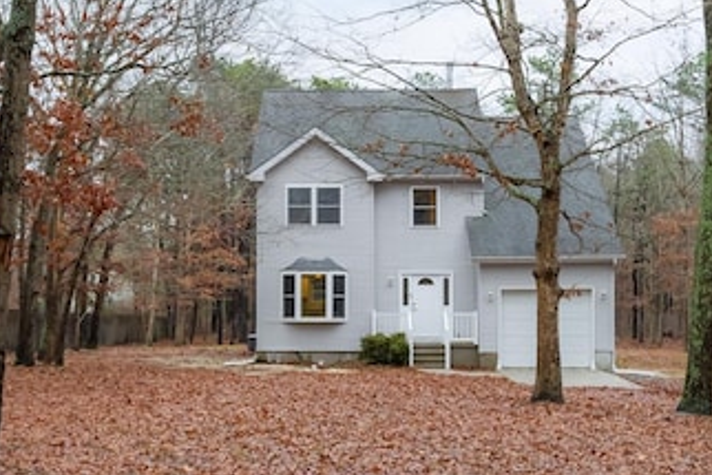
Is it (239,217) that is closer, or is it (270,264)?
(270,264)

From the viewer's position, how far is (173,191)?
108 feet

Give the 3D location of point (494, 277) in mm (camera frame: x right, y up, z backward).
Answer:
(3402, -980, -23785)

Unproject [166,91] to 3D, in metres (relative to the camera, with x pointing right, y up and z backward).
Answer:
(-4.19, 3.27, -22.67)

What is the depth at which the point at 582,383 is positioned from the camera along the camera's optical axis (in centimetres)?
1998

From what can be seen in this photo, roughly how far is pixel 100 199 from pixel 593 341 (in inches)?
479

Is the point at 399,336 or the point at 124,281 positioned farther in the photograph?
the point at 124,281

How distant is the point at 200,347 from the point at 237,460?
2910 centimetres

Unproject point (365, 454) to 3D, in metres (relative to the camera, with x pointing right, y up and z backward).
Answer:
(0.11, -2.22, -10.04)

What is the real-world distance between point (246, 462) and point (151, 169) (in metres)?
15.4

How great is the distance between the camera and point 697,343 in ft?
46.6

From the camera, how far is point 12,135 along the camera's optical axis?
6.68 m

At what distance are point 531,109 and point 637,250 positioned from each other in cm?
2990

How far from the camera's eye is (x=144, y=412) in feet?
43.0

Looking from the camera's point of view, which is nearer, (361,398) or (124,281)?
(361,398)

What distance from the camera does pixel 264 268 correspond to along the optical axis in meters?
24.7

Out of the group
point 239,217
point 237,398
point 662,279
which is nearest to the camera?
point 237,398

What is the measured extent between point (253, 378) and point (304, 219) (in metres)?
6.59

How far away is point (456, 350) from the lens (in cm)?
2373

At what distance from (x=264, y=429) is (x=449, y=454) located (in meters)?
2.41

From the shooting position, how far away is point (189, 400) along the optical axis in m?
14.5

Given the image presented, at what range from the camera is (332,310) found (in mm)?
24305

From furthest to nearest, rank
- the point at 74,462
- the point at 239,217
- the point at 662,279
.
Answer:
the point at 662,279, the point at 239,217, the point at 74,462
